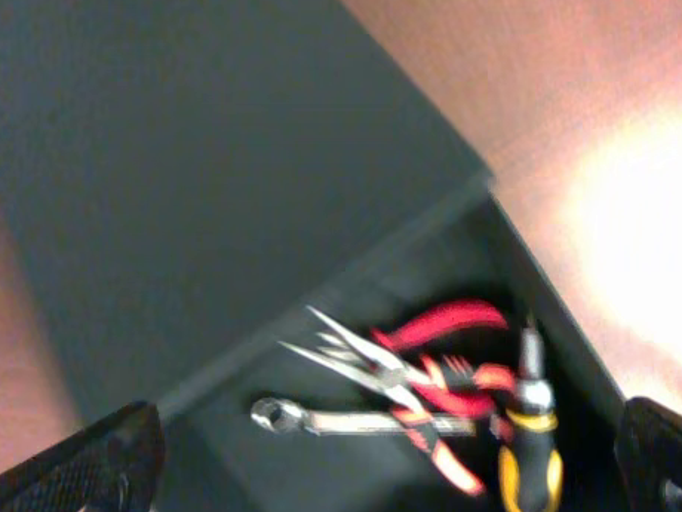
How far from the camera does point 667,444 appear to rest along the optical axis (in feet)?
0.240

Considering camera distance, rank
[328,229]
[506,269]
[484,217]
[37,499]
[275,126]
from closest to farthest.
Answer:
[37,499]
[328,229]
[275,126]
[484,217]
[506,269]

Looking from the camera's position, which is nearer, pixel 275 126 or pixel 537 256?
pixel 275 126

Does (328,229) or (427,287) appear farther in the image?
(427,287)

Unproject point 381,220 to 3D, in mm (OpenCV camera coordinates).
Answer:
(17, -15, 196)

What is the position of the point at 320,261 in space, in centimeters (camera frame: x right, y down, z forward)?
(-0.7, 0.2, 19.8)

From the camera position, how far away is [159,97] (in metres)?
0.246

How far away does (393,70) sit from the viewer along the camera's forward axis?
0.216 m

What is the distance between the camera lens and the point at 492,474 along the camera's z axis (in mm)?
282

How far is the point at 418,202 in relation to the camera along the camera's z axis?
194mm

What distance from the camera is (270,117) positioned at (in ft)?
0.738

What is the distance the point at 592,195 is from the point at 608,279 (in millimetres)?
53

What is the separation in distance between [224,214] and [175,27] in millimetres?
115

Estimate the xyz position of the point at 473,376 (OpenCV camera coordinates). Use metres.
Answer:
(0.074, 0.067, 0.261)

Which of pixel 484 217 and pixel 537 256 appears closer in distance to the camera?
pixel 484 217

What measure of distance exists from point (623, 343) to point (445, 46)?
0.210 meters

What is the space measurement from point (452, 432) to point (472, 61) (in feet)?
0.706

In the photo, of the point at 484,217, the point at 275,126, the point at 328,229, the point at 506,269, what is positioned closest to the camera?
the point at 328,229

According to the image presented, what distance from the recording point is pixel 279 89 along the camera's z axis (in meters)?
0.229

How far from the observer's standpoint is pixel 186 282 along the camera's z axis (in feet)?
0.692

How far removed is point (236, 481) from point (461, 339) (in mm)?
154

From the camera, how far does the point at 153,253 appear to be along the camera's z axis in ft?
0.720

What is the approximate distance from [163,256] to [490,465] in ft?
0.717
